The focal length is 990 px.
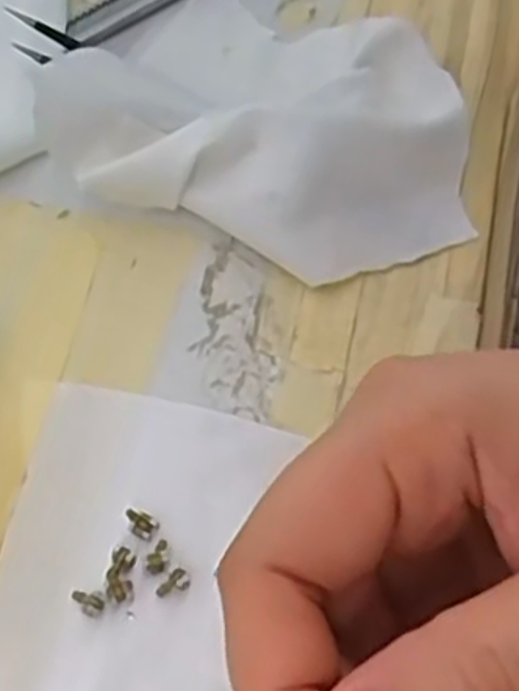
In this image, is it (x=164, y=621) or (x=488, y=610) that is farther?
(x=164, y=621)

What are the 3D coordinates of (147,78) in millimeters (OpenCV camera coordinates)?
(-31, -73, 273)

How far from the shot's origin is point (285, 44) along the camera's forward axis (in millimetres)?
301

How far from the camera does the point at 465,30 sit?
297 millimetres

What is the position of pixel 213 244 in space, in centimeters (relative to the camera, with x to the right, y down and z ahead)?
(-1.3, -2.7, 26.7)

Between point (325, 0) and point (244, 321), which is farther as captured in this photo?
point (325, 0)

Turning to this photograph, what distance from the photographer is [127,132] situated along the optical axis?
0.255m

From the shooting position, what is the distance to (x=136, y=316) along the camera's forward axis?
25.7 cm

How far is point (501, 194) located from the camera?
0.282 metres

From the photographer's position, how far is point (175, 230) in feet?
0.882

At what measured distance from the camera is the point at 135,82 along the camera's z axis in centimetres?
26.6

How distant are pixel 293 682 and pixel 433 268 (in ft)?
0.465

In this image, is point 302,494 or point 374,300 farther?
point 374,300

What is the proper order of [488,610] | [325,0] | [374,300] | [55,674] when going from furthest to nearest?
1. [325,0]
2. [374,300]
3. [55,674]
4. [488,610]

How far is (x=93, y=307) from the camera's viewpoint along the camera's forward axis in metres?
0.258

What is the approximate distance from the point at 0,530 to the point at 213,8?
0.173 metres

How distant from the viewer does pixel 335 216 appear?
26.1 cm

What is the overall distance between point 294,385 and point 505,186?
0.297ft

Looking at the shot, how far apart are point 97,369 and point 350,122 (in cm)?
9.3

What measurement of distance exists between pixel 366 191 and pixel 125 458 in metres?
0.095

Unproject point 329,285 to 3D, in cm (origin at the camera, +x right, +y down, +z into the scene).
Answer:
(1.8, -1.6, 26.0)

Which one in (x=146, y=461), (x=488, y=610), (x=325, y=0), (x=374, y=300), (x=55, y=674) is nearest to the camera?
(x=488, y=610)

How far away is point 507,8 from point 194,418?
0.543 ft
